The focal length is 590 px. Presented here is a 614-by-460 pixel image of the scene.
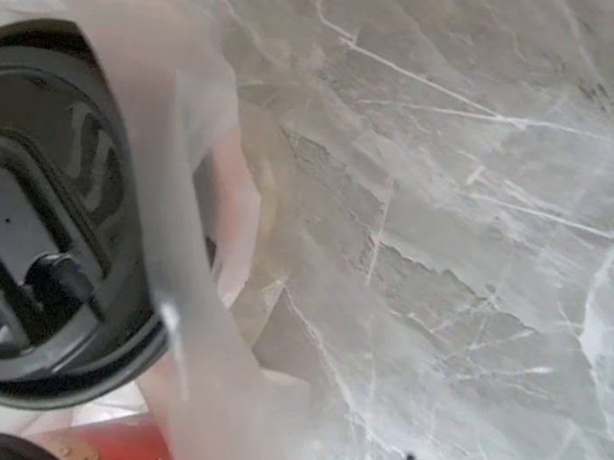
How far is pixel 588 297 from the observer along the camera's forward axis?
0.916ft

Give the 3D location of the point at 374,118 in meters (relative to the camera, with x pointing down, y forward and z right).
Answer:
(-0.053, 0.299, 0.032)

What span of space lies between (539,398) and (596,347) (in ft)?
0.106

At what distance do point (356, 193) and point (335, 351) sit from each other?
0.239ft

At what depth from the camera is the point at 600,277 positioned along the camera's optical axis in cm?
27.9

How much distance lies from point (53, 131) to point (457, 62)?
0.715ft

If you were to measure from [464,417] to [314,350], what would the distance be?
0.238 feet

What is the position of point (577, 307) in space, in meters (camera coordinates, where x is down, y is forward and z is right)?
(0.030, 0.280, 0.117)

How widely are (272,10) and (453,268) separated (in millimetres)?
154

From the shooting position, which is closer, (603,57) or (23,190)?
(23,190)

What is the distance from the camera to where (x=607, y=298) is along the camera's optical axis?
0.913 feet

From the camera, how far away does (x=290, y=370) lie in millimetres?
302

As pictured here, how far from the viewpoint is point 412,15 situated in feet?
0.973

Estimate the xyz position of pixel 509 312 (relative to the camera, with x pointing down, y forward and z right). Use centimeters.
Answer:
(3.3, 28.5, 9.0)

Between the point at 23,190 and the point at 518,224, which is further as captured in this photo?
the point at 518,224

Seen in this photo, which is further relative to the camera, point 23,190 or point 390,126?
point 390,126

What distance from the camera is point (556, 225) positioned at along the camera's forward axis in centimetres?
28.3

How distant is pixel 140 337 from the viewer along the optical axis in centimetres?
12.5

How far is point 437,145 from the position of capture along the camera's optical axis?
29.3 cm

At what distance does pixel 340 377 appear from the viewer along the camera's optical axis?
29.8cm

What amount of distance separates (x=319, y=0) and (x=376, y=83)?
0.053 m
